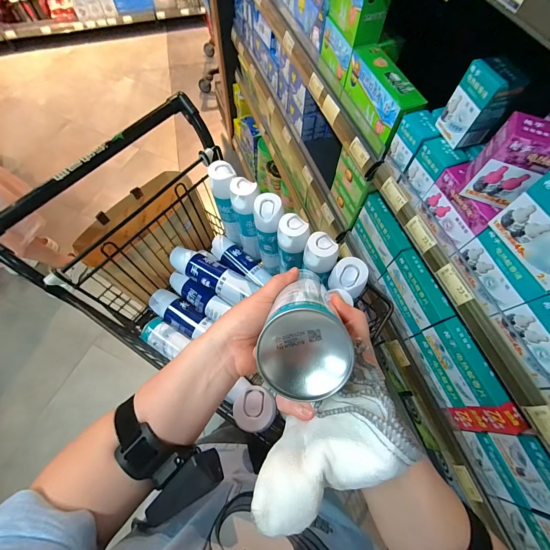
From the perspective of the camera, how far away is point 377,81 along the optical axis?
20.96 inches

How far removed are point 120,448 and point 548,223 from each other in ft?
1.64

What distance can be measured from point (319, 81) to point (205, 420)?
0.80 meters

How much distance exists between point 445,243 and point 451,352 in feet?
0.76

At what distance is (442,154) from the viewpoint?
44.8 cm

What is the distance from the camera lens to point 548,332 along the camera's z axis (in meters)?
0.36

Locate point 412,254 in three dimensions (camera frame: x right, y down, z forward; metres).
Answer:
(0.301, -0.044, 0.605)

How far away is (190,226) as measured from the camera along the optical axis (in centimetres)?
73.1

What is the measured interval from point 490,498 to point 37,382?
6.013ft

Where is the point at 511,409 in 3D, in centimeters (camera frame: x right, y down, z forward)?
(41.7, 23.8, 48.8)

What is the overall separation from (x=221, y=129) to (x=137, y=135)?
1.95m

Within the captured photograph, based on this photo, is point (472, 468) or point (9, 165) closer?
point (472, 468)

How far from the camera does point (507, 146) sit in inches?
13.04

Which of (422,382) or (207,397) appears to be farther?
(422,382)

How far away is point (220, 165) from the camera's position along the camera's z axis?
599 mm

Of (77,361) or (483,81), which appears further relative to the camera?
(77,361)

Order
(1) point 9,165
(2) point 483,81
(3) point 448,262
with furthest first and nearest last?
(1) point 9,165
(3) point 448,262
(2) point 483,81

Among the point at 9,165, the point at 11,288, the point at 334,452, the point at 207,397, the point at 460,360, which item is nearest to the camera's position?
the point at 334,452

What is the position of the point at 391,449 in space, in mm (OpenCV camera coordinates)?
(67, 100, 158)

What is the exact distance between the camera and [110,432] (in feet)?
0.81

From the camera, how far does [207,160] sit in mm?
637

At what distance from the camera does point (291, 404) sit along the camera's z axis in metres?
0.23

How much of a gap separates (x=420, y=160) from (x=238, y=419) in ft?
1.68
